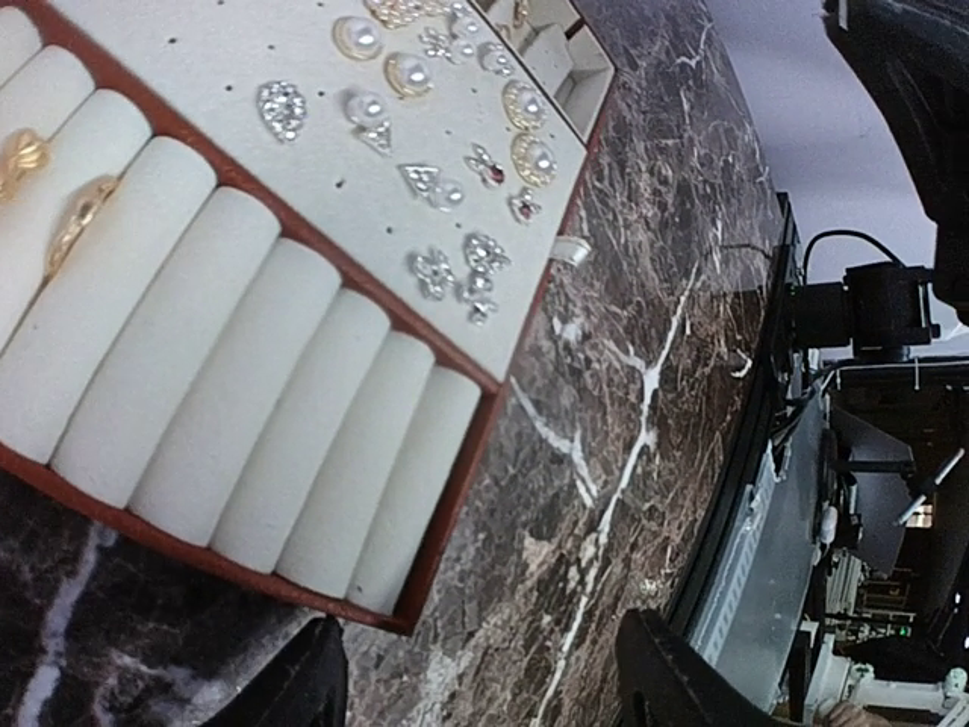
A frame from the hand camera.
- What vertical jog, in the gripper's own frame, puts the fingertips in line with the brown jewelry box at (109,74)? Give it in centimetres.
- Up 10.6 centimetres
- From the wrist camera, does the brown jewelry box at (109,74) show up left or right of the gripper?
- Left
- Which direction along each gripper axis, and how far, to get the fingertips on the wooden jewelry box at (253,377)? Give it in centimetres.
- Left 4.0 centimetres, up 5.1 centimetres and forward 1.3 centimetres
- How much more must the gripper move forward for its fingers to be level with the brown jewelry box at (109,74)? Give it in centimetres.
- About 1.5 centimetres
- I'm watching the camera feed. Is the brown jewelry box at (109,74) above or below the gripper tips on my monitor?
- Above
